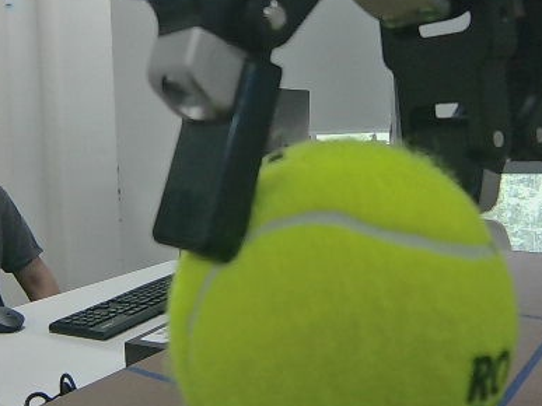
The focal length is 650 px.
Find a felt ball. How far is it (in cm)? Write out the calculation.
Location: (359, 324)
Edge pixels: (171, 294), (513, 294)
Size in the image = 513 - 171 = 342 px
Actual size ≈ 6.6 cm
Distance from the camera = focal length · actual size / size in the image = 650 · 6.6 / 342 = 12.5 cm
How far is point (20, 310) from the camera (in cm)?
136.5
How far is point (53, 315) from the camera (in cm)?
131.0
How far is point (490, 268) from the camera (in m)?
0.125
